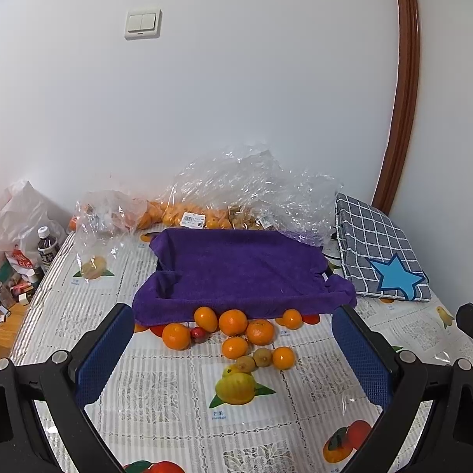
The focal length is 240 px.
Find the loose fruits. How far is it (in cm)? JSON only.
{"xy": [238, 331], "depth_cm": 32.7}
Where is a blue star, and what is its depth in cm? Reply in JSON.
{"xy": [398, 277], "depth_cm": 45.5}
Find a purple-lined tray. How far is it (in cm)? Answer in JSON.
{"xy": [241, 267], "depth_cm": 47.7}
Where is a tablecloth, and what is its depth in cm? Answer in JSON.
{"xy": [168, 391], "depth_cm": 25.0}
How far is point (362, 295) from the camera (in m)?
0.42
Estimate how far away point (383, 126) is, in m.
0.63
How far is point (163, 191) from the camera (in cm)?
62.4
